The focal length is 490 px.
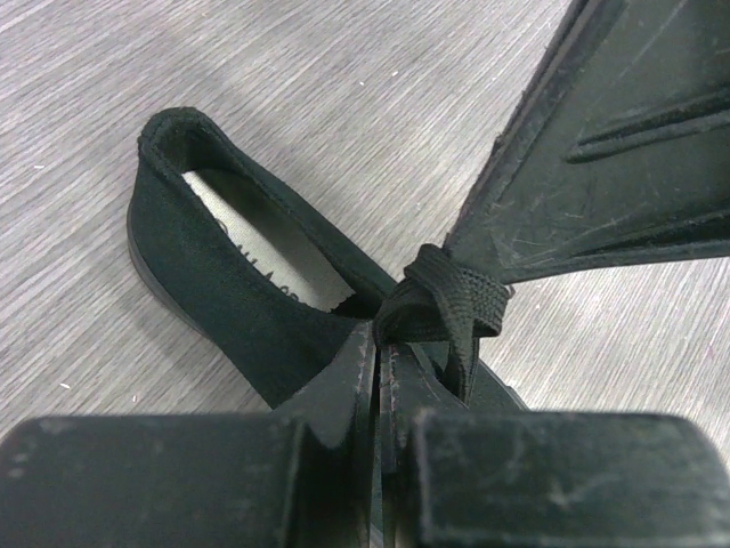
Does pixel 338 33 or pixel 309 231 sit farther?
pixel 338 33

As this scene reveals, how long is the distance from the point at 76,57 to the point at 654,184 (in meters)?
0.233

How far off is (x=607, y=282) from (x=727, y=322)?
0.337 feet

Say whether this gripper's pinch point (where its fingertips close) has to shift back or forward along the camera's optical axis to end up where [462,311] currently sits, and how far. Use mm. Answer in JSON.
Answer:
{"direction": "back", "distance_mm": 39}

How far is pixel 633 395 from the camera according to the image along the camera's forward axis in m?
0.277

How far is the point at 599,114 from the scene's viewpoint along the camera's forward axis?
0.284 ft

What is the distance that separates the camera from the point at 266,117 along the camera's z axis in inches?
9.45

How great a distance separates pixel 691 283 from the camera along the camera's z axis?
312 millimetres

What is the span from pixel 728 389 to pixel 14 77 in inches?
16.50

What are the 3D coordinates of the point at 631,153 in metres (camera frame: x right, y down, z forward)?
(0.049, -0.022, 0.088)

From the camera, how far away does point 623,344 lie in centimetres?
28.3

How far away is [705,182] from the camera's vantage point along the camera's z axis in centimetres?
8.8

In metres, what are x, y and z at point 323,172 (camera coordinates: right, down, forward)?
(-0.020, -0.050, 0.244)

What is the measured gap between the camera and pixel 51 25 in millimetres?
217

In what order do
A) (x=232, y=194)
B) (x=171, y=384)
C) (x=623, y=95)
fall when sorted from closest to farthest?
1. (x=623, y=95)
2. (x=232, y=194)
3. (x=171, y=384)

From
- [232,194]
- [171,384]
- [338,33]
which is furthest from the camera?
[338,33]

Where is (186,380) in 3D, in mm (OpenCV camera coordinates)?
(-73, 44, 204)

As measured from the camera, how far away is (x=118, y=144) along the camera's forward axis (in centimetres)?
21.5

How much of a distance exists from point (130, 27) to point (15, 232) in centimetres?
10.6

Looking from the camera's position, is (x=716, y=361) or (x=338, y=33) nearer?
(x=338, y=33)

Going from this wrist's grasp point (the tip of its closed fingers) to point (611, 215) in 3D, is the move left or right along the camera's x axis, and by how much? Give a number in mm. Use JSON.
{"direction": "right", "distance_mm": 46}

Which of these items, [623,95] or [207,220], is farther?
[207,220]

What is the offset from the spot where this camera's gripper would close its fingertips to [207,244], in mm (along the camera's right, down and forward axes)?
(-54, -28, 13)

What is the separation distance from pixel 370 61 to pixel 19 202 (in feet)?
0.582

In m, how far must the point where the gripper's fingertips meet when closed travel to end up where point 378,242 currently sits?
0.102

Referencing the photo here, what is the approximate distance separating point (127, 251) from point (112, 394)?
5.7 centimetres

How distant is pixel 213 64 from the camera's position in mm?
237
